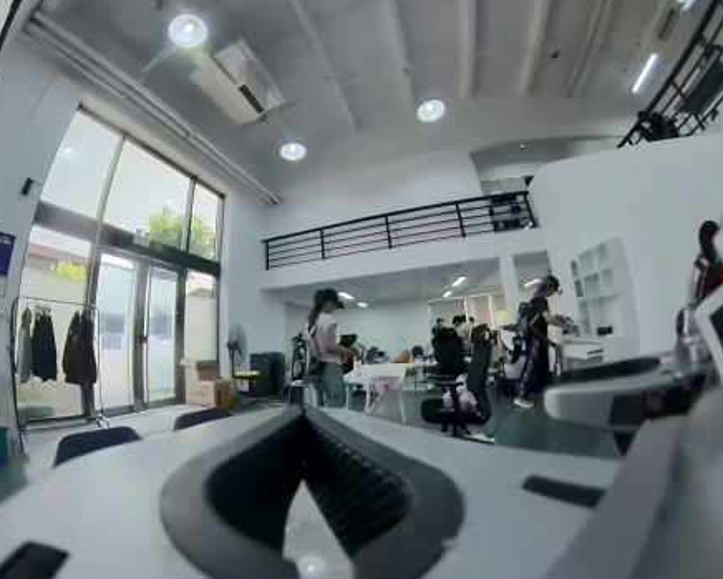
| the spot at (481, 173) z distance from camera | 639 cm |
| the spot at (418, 304) distance from viewpoint | 819 cm |
| farther from viewpoint the spot at (458, 72) vs the spot at (405, 118) | The spot at (405, 118) |
| the spot at (473, 246) camera distance | 474 cm |
| measured distance the spot at (405, 118) to the spot at (418, 304) | 536 cm |
| range to the spot at (176, 301) | 344 cm |
